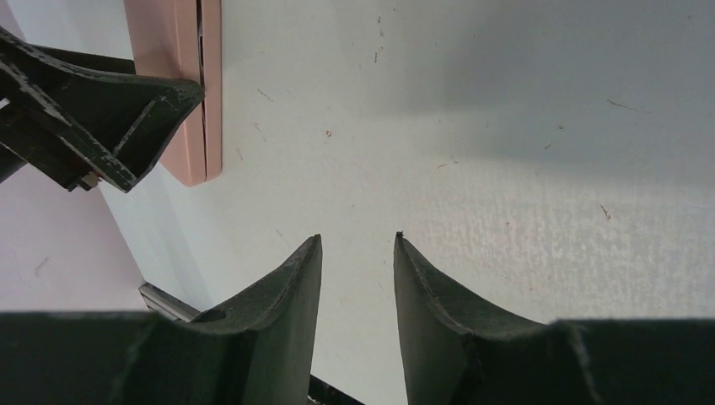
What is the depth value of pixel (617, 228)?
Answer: Around 0.139 m.
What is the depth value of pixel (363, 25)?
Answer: Around 0.173 m.
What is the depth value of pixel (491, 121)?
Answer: Around 0.153 m.
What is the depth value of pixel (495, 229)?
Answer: Around 0.172 m.
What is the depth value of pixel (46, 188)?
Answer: Around 0.610 m.
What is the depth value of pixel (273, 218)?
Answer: Around 0.295 m.
